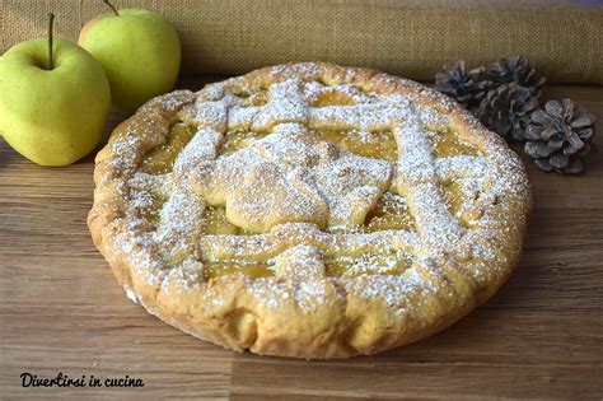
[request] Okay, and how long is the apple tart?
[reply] It's about 25.2 centimetres long.
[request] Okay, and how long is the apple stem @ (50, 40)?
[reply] It's about 3.5 centimetres long.
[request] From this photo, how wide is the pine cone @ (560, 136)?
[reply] Close to 4.4 centimetres.
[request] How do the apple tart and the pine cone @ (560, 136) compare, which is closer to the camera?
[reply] The apple tart, it seems.
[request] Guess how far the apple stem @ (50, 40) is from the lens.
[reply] It's 65.9 centimetres away.
